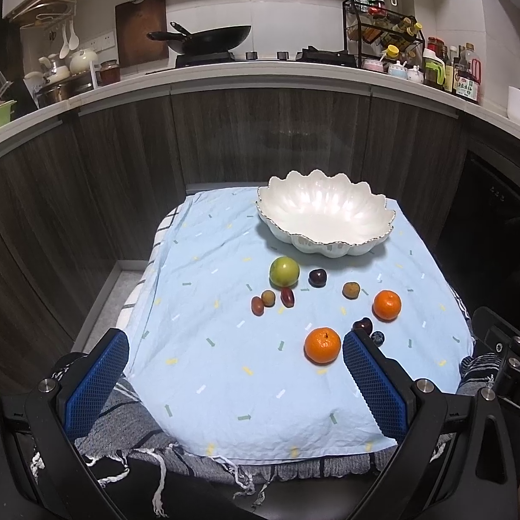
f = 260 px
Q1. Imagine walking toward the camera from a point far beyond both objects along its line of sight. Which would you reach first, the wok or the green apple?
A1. The wok

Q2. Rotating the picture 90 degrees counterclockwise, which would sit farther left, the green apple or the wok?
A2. The wok

